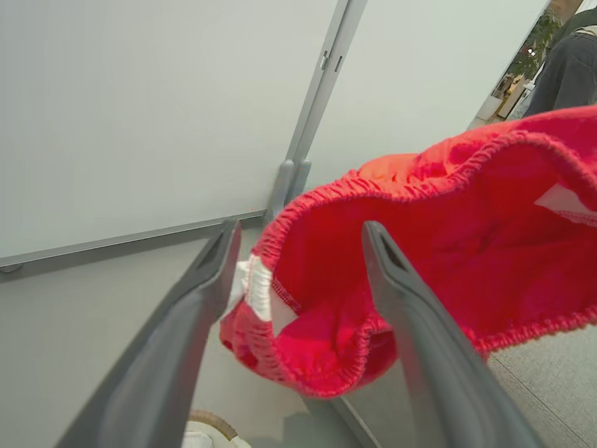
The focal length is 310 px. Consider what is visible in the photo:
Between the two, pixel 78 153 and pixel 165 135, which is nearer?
pixel 78 153

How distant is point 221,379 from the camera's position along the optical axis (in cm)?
52.7

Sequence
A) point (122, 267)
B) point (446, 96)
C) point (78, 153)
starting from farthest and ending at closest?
1. point (446, 96)
2. point (122, 267)
3. point (78, 153)

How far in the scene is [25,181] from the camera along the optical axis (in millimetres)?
426

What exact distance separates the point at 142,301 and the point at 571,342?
666 millimetres

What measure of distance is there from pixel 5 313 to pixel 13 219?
16.7 cm

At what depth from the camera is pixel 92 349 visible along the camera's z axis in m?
0.493

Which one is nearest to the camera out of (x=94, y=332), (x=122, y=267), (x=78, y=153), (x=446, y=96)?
(x=78, y=153)

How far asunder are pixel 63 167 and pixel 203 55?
11.04 inches

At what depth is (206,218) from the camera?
714mm

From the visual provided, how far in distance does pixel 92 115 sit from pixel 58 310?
348mm

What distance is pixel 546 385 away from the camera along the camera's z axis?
0.308 m

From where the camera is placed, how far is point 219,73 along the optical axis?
0.509 metres

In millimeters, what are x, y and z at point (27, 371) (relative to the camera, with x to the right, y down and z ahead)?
(-408, 223, 435)

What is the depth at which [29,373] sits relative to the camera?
434 mm

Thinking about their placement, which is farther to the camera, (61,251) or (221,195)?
(221,195)

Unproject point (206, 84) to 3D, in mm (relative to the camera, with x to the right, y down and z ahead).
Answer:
(-158, -240, 509)

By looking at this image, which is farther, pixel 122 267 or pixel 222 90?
pixel 122 267

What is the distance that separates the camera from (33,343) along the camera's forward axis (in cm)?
46.7

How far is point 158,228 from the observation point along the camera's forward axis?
0.641 m

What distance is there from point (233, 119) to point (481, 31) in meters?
0.881

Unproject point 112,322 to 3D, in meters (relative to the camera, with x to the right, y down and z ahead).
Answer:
(-0.334, 0.178, 0.538)

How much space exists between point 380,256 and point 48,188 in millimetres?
557
